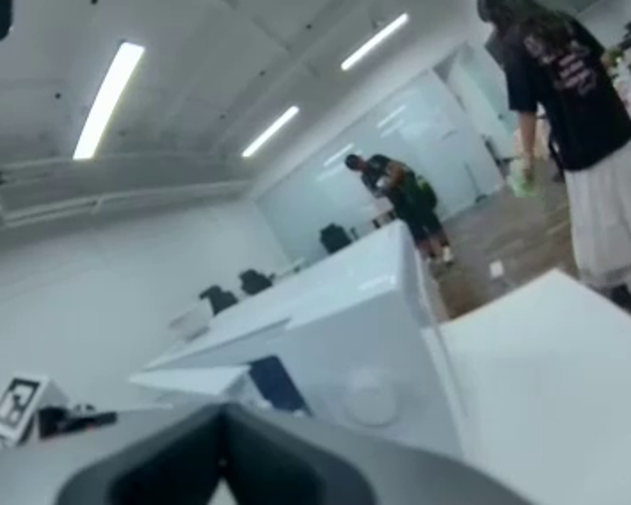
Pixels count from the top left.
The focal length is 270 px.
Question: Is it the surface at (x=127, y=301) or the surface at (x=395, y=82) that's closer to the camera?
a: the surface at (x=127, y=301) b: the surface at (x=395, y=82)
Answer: a: the surface at (x=127, y=301)

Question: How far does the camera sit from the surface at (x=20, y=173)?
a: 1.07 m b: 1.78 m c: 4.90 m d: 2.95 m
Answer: b: 1.78 m

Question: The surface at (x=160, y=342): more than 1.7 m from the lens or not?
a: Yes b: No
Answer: a: Yes

